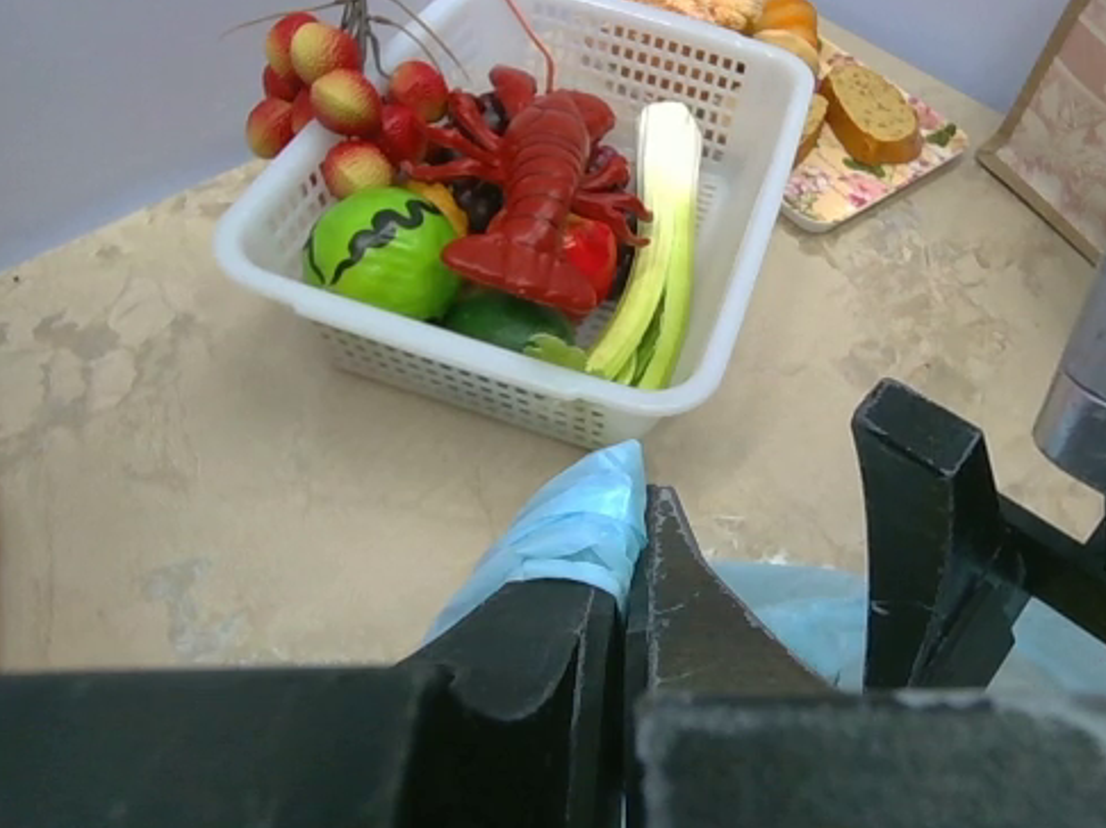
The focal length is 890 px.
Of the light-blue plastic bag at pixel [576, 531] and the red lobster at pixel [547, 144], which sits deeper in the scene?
the red lobster
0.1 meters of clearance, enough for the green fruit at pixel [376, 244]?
yes
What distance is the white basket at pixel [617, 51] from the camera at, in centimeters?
65.4 centimeters
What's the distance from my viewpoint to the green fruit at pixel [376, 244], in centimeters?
43.7 centimeters
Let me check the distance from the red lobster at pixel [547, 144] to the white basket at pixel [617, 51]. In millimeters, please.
188 millimeters
